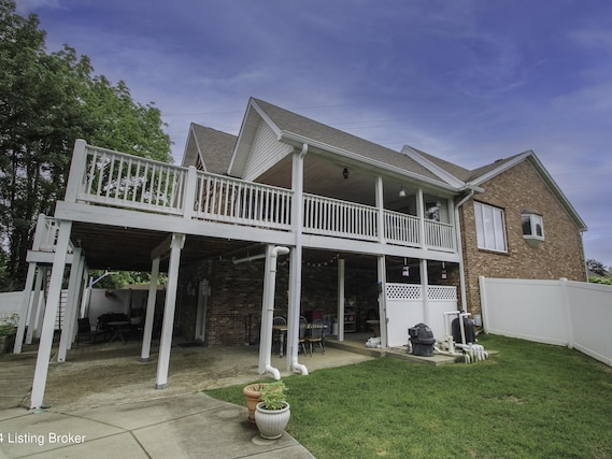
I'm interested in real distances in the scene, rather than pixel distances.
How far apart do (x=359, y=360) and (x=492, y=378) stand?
9.92 feet

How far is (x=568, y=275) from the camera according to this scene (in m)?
15.5

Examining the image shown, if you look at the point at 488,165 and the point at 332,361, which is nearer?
the point at 332,361

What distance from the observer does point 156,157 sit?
2049 cm

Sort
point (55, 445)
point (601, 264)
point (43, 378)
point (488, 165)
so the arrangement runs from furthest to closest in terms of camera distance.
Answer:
point (601, 264)
point (488, 165)
point (43, 378)
point (55, 445)

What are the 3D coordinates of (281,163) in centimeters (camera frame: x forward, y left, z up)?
(939, 72, 194)

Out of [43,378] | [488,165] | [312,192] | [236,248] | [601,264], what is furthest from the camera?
[601,264]

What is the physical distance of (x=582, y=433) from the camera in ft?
13.1

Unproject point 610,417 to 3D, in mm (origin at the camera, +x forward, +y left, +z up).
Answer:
(4471, -4313, -2662)

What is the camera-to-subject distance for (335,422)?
168 inches

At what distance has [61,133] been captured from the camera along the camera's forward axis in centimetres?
1498

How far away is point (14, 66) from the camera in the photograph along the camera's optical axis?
43.5ft

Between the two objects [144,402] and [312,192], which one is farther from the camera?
[312,192]

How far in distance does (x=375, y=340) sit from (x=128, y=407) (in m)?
6.46

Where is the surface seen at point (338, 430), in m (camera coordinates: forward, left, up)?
(4.03, -0.41, -2.54)

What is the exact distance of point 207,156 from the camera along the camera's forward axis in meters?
12.9

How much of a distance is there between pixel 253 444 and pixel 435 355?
6.05 metres

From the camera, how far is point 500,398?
5.32 meters

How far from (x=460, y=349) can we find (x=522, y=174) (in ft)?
32.0

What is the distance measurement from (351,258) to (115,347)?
27.0ft

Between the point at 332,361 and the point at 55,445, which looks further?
the point at 332,361

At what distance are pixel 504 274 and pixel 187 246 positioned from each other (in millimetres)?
11765

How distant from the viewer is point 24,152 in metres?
15.2
